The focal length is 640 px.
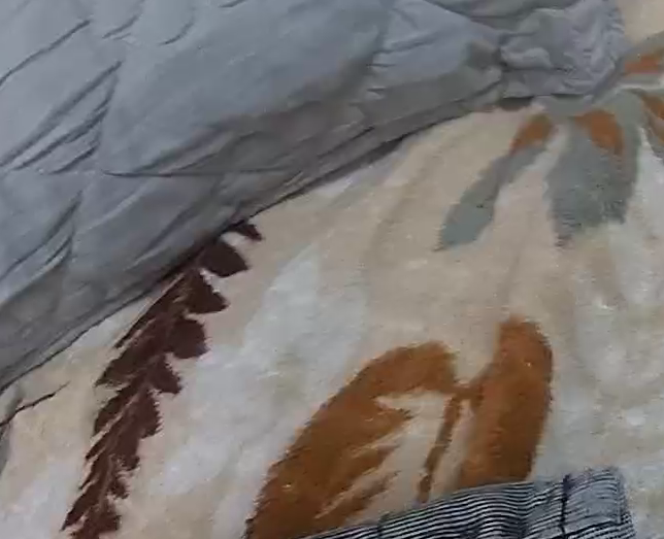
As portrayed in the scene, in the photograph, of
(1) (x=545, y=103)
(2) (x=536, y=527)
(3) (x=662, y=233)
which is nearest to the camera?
(2) (x=536, y=527)

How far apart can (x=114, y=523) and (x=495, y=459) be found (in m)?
0.141

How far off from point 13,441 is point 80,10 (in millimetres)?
190

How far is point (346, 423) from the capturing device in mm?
203

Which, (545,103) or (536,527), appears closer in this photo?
(536,527)

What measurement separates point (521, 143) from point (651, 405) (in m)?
0.131

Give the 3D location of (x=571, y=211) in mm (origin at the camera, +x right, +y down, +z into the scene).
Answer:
(83, -23, 212)

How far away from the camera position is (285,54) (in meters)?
0.228

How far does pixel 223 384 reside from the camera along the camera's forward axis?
0.763 ft

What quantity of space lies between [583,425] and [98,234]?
7.59 inches

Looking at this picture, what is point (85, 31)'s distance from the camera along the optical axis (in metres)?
0.225

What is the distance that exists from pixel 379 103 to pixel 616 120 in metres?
0.099

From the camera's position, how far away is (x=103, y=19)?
0.224m

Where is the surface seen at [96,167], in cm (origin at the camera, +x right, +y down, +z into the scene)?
(-9.1, -4.2, 23.4)

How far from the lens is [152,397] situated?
0.243 m

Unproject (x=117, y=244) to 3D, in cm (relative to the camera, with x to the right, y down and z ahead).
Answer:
(-8.8, -1.2, 25.2)

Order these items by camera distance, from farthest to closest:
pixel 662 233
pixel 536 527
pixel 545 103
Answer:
1. pixel 545 103
2. pixel 662 233
3. pixel 536 527

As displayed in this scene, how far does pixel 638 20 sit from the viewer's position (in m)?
0.295

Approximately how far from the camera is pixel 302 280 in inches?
9.87

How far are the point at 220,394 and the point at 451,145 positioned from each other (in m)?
0.142

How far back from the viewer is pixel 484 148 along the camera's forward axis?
0.865 feet

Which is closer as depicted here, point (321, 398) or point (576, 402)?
point (576, 402)

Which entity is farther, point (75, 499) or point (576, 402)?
point (75, 499)
